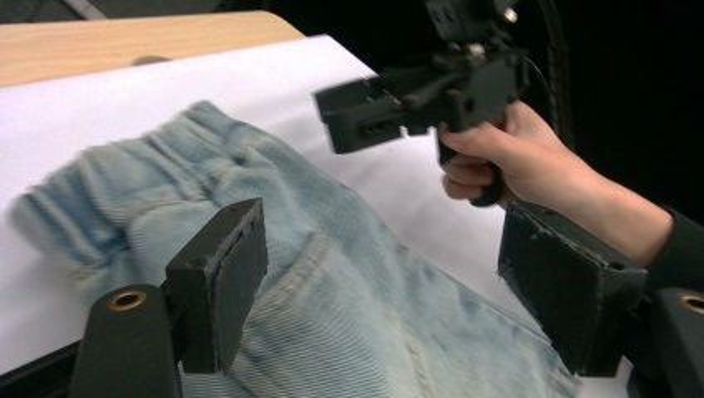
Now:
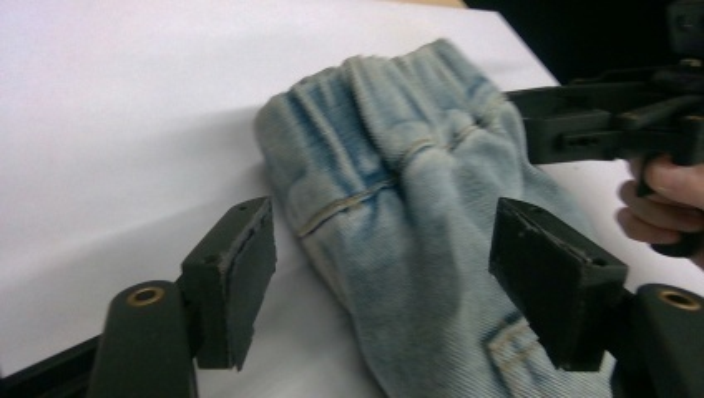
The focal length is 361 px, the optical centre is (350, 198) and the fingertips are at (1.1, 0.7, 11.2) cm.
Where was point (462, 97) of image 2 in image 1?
[218, 146]
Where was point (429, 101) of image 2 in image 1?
[179, 161]
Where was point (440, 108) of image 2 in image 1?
[193, 163]
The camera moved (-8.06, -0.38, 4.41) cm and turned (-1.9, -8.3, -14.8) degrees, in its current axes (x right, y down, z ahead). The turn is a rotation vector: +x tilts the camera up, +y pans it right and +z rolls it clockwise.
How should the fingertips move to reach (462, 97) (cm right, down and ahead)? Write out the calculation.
Match in image 1: (218, 146)
Lens distortion: small
Without the rotation = (218, 146) rotated by (1.9, 8.3, 14.8) degrees = (292, 112)
Disparity in x = 292 − 462 = -170 px
Pixels from centre = 292 − 350 = -58 px
Depth = (focal length × move right − pixels from centre × move ahead) / disparity = (361 × (-8.06) − (-58) × 4.41) / (-170) = (-2909.66 − (-255.78)) / (-170) = -2653.88 / (-170) = 15.6 cm
Right of the camera = (x − centre x) × depth / focal length = (462 − 350) × 15.6 / 361 = 4.8 cm
Down from the camera = (y − centre y) × depth / focal length = (97 − 198) × 15.6 / 361 = -4.4 cm
Offset = (right, down, depth) − fingertips = (4.8, -4.4, 15.6) − (1.1, 0.7, 11.2) = (3.7, -5.1, 4.4) cm
Between the fingers? no
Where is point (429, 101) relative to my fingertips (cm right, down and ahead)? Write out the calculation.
Match in image 1: (179, 161)
Lens distortion: small
Without the rotation = (179, 161) rotated by (1.9, 8.3, 14.8) degrees = (254, 117)
Disparity in x = 254 − 429 = -175 px
Pixels from centre = 254 − 350 = -96 px
Depth = (focal length × move right − pixels from centre × move ahead) / disparity = (361 × (-8.06) − (-96) × 4.41) / (-175) = (-2909.66 − (-423.36)) / (-175) = -2486.3 / (-175) = 14.2 cm
Right of the camera = (x − centre x) × depth / focal length = (429 − 350) × 14.2 / 361 = 3.1 cm
Down from the camera = (y − centre y) × depth / focal length = (101 − 198) × 14.2 / 361 = -3.8 cm
Offset = (right, down, depth) − fingertips = (3.1, -3.8, 14.2) − (1.1, 0.7, 11.2) = (2.0, -4.5, 3.0) cm
Between the fingers? no
